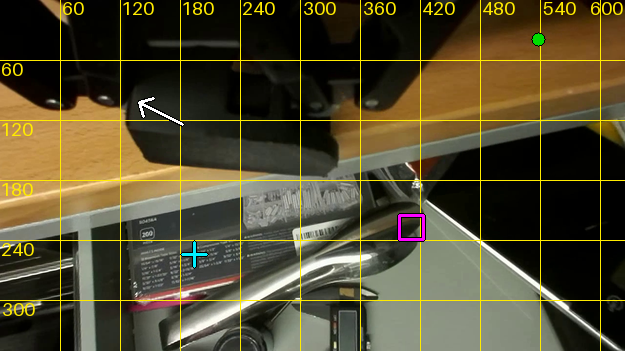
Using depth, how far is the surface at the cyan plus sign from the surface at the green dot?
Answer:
Around 0.289 meters
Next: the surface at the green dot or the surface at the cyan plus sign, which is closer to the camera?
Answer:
The surface at the green dot
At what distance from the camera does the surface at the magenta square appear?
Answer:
Around 0.287 meters
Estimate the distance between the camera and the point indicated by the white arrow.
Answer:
Around 0.119 meters
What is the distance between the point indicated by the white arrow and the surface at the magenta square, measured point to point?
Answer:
Around 0.227 meters
